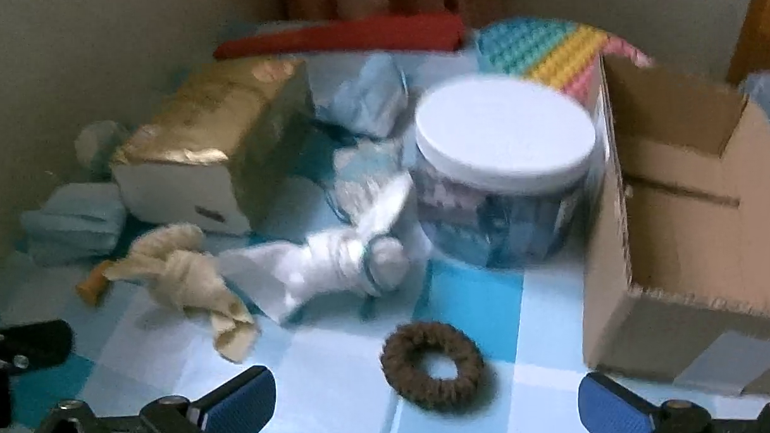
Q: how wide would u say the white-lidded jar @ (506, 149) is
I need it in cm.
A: 8.8
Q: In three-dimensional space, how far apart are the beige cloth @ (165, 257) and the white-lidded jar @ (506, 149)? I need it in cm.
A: 18.5
